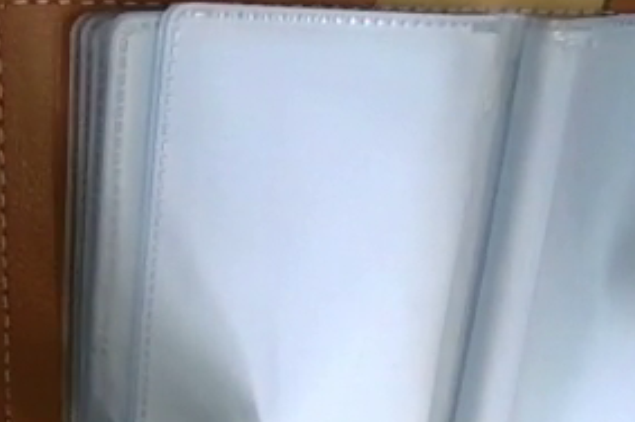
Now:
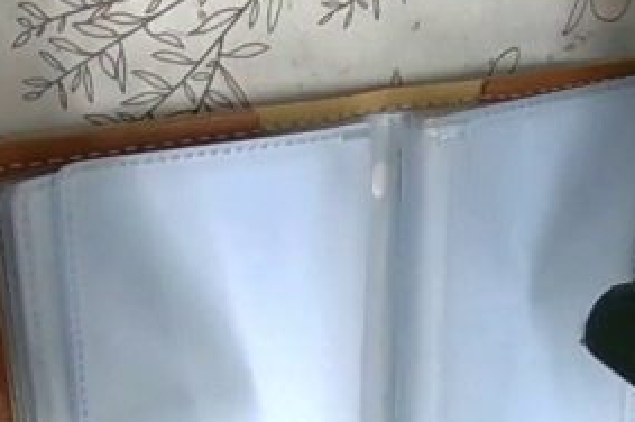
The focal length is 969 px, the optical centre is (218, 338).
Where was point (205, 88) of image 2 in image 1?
out of view
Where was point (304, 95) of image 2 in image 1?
out of view
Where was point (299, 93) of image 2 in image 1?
out of view
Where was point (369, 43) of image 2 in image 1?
out of view
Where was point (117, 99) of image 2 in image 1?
out of view
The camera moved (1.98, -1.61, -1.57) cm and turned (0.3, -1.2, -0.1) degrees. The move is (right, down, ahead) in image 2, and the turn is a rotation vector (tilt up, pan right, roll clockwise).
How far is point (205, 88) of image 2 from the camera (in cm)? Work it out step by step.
Match in image 1: out of view, so can't triangulate
Depth by eye ≈ 15.7 cm
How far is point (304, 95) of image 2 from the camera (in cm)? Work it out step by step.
Match in image 1: out of view, so can't triangulate
Depth by eye ≈ 16.4 cm
